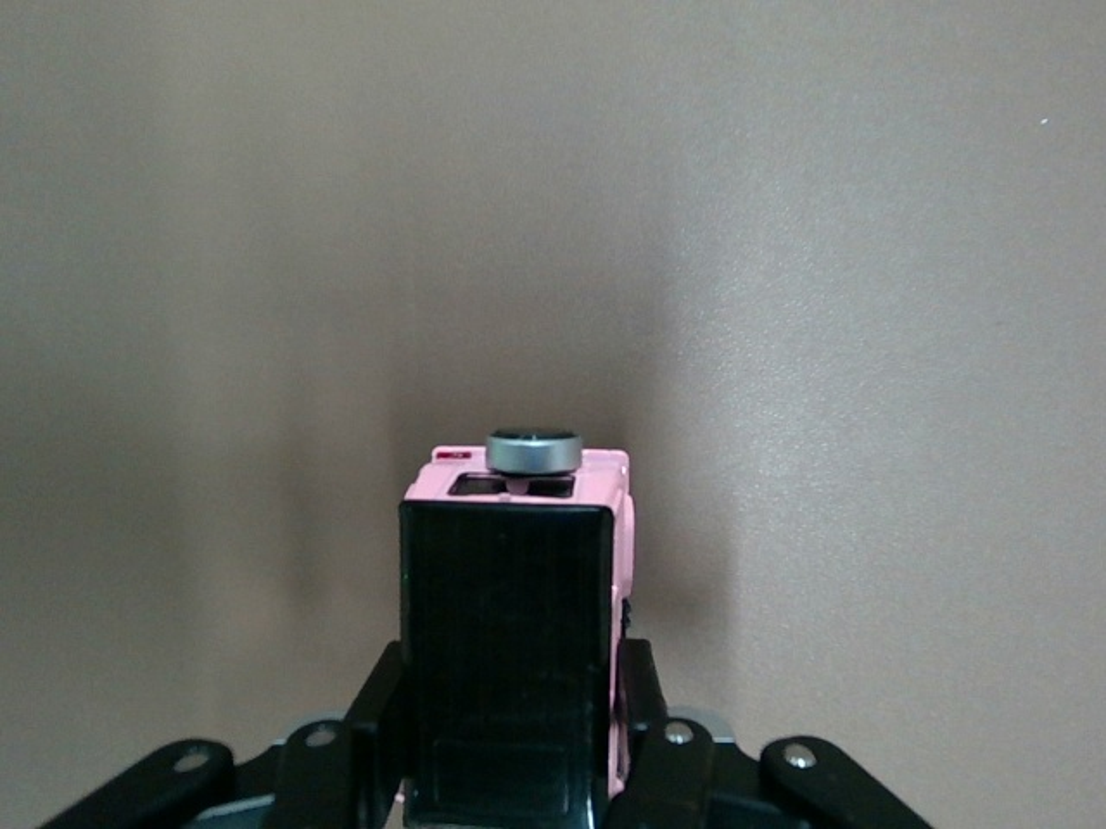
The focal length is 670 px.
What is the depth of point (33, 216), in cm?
18.8
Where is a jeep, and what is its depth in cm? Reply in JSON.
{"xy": [517, 605], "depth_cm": 12.9}
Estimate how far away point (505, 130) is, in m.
0.17
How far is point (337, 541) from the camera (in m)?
0.19
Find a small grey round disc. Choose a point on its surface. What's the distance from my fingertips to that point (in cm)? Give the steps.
Where the fingertips would meet: pixel (516, 675), depth ≈ 16.4 cm
Small grey round disc: pixel (534, 451), depth ≈ 14.1 cm
Forward = object depth - fingertip depth = 14.1 - 16.4 = -2.3 cm
Right of the fingertips ≈ 0.5 cm
Down from the fingertips ≈ -5.6 cm
Straight-line distance = sqrt(forward^2 + right^2 + down^2) = sqrt((-2.3)^2 + 0.5^2 + (-5.6)^2) = 6.1 cm
